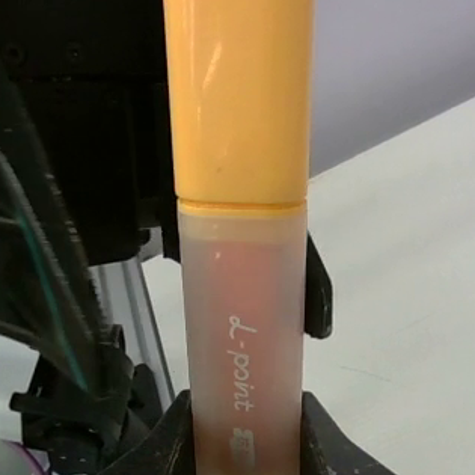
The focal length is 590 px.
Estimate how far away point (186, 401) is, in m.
0.14
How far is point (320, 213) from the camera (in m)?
0.63
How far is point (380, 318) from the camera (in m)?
0.52
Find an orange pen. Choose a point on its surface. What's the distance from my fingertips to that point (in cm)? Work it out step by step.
Where the fingertips would meet: at (247, 408), depth ~ 14.9 cm
Orange pen: at (235, 15), depth ~ 8.7 cm
Forward = object depth - fingertip depth = 8.7 - 14.9 = -6.2 cm
Right of the fingertips ~ -0.1 cm
Down from the fingertips ~ -6.7 cm
Straight-line distance = sqrt(forward**2 + right**2 + down**2) = sqrt((-6.2)**2 + (-0.1)**2 + (-6.7)**2) = 9.1 cm
